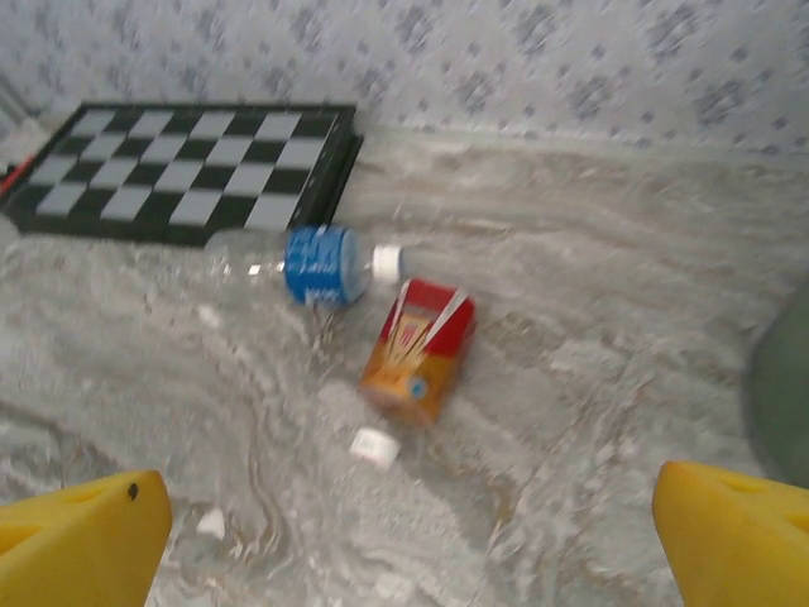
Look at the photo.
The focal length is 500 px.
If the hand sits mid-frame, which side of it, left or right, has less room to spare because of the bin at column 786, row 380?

Right.

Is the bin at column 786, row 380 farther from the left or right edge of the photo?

Left.

